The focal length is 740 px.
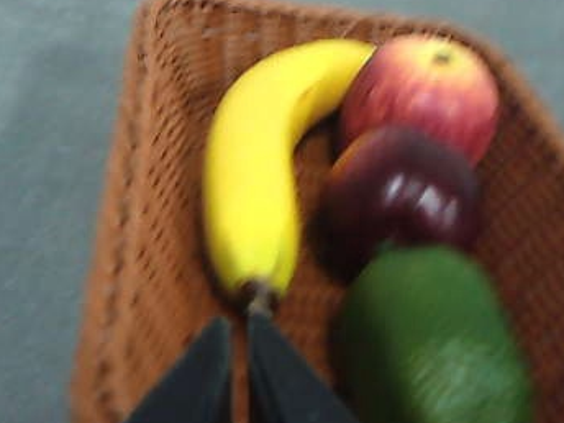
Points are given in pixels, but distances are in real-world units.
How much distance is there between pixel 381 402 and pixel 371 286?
3.8 cm

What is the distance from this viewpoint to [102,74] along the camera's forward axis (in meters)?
0.421

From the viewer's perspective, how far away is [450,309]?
0.778 feet

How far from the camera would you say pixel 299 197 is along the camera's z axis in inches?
13.52

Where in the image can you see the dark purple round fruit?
(404, 195)

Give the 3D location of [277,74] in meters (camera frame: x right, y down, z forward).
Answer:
(-0.002, -0.064, 0.343)

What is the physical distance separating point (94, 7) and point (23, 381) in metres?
0.317

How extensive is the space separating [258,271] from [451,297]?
2.48 inches

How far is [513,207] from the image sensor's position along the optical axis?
0.332m

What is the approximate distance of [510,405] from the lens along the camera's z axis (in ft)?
0.726

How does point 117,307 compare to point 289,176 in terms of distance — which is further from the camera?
point 289,176

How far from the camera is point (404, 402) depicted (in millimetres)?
224

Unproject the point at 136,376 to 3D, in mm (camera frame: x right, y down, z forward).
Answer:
(-39, 44, 199)

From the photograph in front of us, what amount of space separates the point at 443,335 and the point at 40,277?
0.503 feet

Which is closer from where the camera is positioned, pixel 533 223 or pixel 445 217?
pixel 445 217

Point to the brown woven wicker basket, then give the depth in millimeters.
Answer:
[120, 258], 219 millimeters

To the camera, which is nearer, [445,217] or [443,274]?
[443,274]

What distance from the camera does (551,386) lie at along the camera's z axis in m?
0.279

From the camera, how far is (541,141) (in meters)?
0.334
